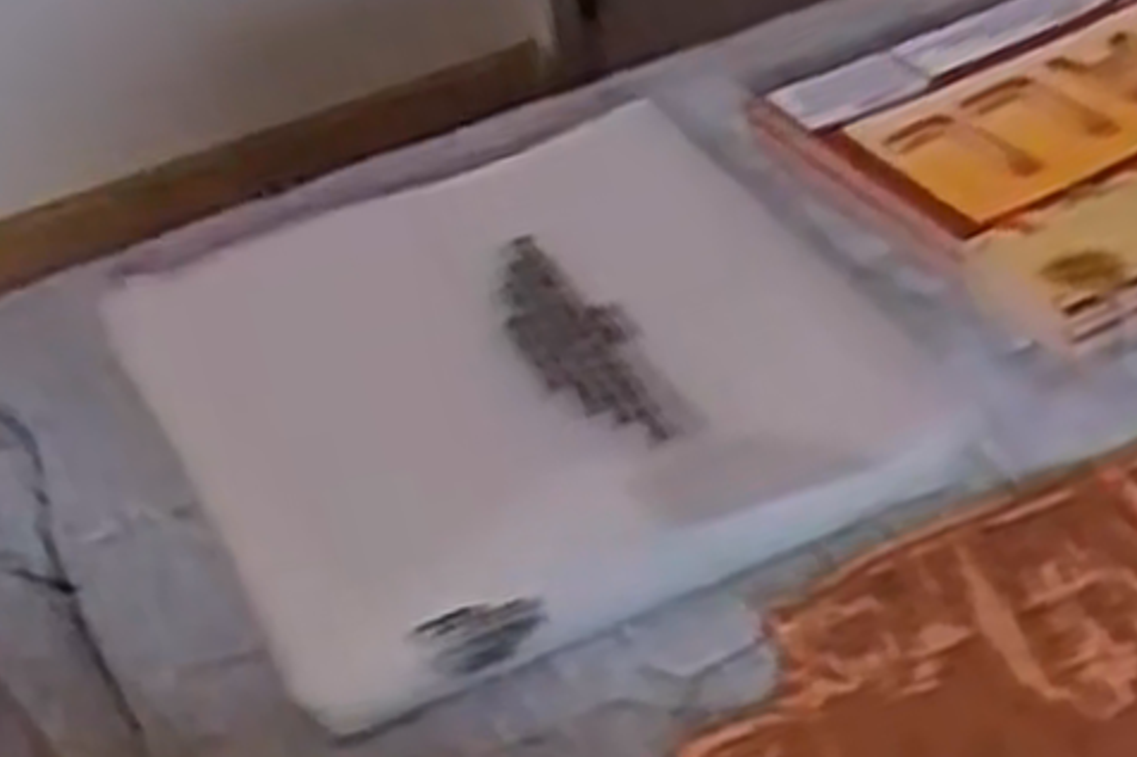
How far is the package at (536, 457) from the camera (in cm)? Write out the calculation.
Edges: (266, 641), (934, 361)
Actual span: about 22.6 cm
Apparent span = sqrt((934 - 266)^2 + (641 - 361)^2) = 724 px
Focal length: about 1880 px
Distance = focal length * actual span / apparent span = 1880 * 22.6 / 724 = 58.7 cm
